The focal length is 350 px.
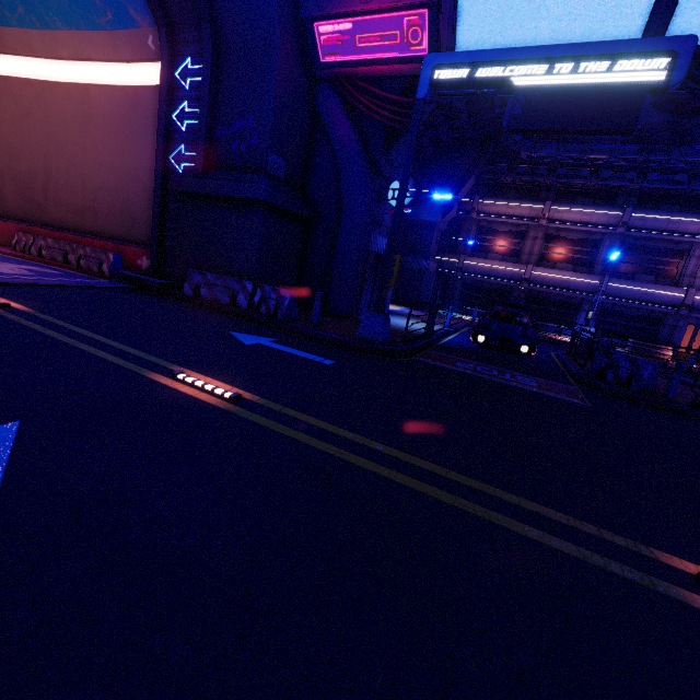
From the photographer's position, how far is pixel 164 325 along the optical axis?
26.8ft

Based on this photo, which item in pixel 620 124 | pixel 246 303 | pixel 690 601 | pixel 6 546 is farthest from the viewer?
pixel 246 303

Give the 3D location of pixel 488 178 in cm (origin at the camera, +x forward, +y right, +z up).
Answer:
(2791, 1103, 1365)

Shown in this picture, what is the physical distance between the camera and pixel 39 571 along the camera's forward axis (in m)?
2.02

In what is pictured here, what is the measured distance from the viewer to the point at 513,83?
7.91m

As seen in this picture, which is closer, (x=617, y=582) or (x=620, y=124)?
(x=617, y=582)

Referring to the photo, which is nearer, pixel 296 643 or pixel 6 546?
pixel 296 643

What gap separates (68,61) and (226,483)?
71.3ft

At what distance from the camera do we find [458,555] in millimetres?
2752

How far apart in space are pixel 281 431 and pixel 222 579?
6.75 feet

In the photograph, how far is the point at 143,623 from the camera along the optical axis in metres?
1.85

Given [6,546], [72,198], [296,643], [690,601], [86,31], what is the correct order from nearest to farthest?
[296,643]
[6,546]
[690,601]
[86,31]
[72,198]

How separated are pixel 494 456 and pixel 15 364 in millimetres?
6444

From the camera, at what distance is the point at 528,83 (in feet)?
25.6

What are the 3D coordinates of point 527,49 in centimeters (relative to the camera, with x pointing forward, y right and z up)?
(771, 391, 661)

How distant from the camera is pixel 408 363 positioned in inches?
350

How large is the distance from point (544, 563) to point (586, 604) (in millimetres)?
357

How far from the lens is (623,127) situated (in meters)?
7.18

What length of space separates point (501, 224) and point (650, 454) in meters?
26.3

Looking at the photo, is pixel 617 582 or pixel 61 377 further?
pixel 61 377

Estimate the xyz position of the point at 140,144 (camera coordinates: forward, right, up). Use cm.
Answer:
(1471, -880, 862)

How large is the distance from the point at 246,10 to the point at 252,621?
15.4 meters

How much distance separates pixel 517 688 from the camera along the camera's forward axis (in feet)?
6.17
